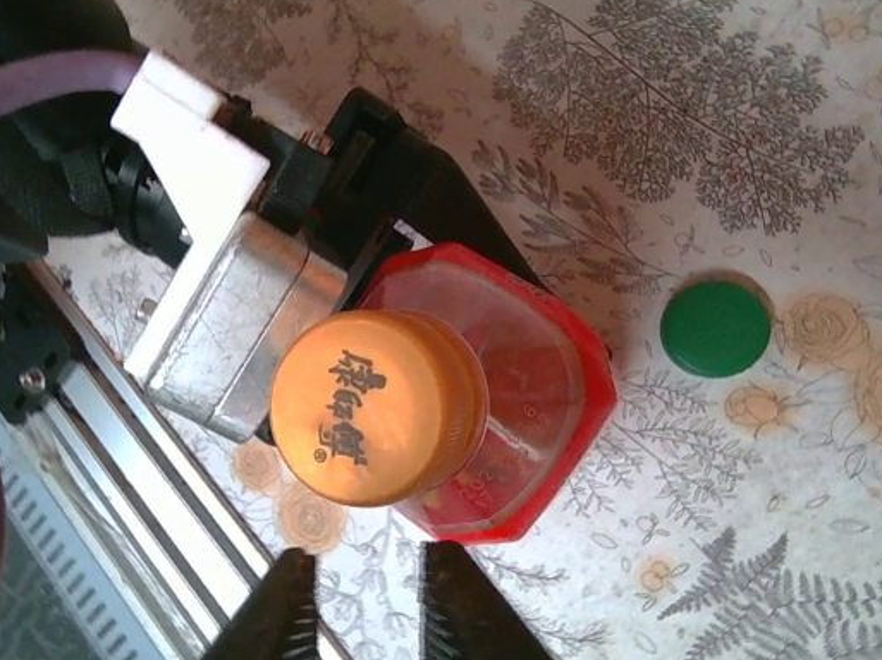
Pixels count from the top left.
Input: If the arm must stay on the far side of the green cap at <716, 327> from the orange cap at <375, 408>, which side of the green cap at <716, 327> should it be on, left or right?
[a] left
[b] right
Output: b
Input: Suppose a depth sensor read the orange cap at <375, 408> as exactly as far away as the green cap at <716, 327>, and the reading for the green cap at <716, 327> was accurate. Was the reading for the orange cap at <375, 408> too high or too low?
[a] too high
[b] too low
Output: a
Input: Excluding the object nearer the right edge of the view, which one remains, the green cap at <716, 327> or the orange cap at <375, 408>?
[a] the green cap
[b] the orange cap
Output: b
